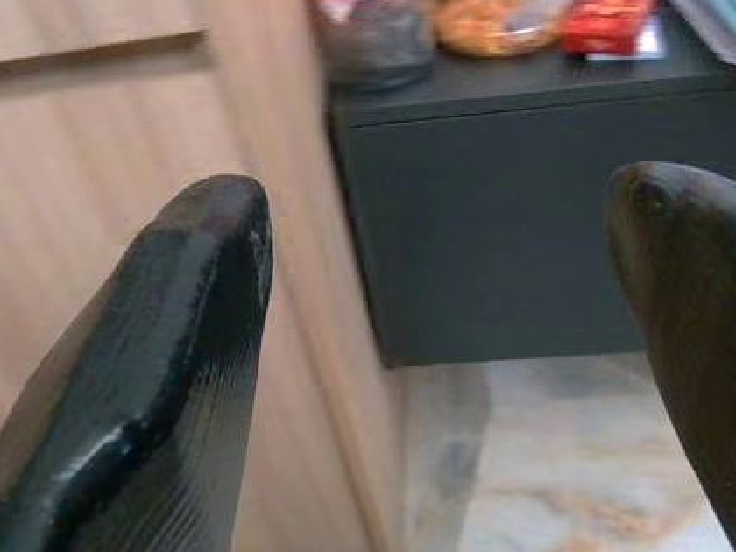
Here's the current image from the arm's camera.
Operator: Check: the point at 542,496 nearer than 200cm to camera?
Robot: Yes
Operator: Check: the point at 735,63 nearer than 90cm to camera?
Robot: Yes
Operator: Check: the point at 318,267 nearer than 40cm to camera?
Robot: No
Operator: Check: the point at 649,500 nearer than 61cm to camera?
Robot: No
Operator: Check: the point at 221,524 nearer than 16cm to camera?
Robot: Yes
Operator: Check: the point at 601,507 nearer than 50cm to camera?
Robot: No
